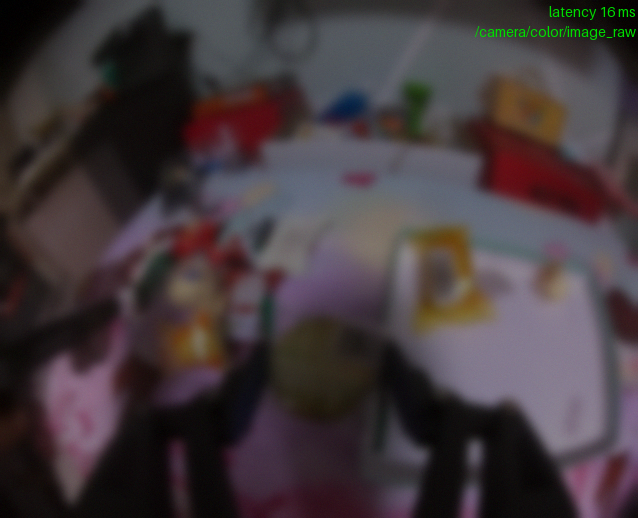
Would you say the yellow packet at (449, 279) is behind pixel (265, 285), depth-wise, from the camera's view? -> No
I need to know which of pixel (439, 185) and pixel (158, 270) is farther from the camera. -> Pixel (439, 185)
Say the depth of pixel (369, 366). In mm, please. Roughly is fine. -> 102 millimeters
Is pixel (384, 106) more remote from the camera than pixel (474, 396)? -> Yes
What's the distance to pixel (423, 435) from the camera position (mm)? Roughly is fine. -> 60 millimeters
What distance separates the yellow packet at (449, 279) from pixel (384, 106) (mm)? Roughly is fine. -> 533 millimeters
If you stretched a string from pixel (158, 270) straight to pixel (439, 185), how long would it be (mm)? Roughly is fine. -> 427 millimeters
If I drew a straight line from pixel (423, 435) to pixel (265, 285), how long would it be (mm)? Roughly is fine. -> 198 millimeters
